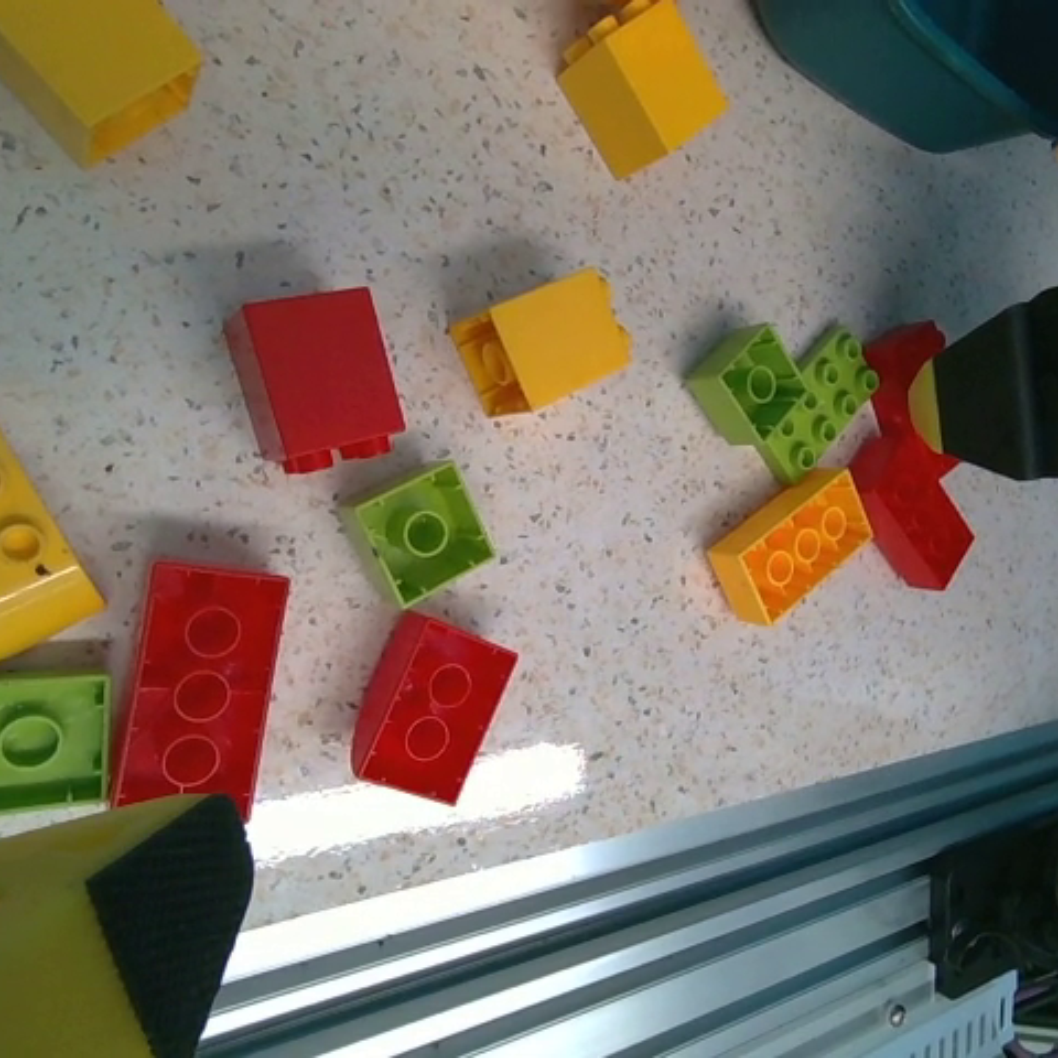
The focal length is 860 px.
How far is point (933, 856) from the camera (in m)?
0.41
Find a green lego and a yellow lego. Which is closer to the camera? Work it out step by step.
Green lego: at (20, 739), depth ≈ 19.9 cm
Yellow lego: at (638, 82), depth ≈ 26.2 cm
Compare the depths: 19.9 < 26.2
Closer: green lego
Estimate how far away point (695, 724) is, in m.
0.33
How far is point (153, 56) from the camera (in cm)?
19.2
